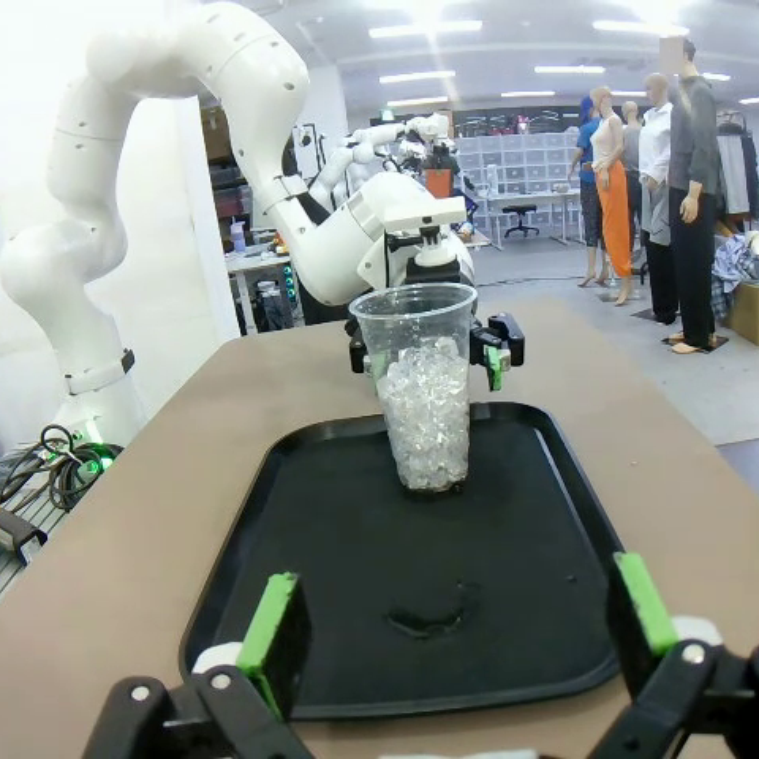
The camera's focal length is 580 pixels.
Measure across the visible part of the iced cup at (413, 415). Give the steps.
Actual size ≈ 14.9 cm
Opposite edges: (413, 285), (413, 489)
Apparent size = 489 - 285 = 204 px
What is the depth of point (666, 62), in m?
2.537
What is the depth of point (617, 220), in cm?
378.9
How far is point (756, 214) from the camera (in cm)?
378.3
